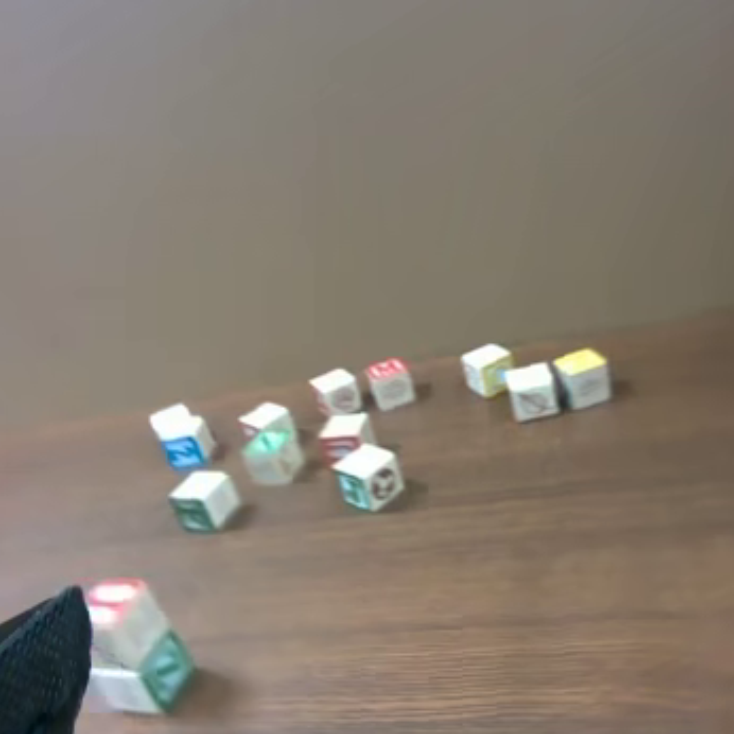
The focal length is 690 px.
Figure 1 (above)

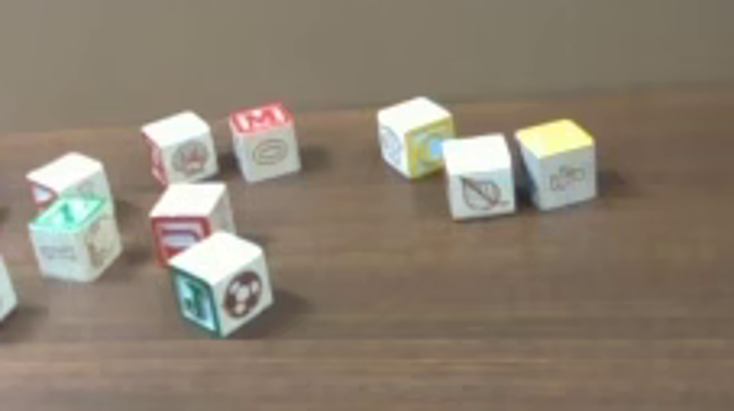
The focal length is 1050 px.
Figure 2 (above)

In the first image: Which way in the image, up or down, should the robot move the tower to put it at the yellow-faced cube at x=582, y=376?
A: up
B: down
A
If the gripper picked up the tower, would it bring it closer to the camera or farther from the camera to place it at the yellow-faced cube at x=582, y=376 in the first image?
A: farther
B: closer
A
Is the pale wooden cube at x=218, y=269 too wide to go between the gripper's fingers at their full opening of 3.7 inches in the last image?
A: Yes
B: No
B
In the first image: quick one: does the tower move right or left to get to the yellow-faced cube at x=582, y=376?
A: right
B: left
A
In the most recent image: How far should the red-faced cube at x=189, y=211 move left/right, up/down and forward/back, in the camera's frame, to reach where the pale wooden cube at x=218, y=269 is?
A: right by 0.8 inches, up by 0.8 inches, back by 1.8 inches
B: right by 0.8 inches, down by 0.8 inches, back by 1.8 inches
B
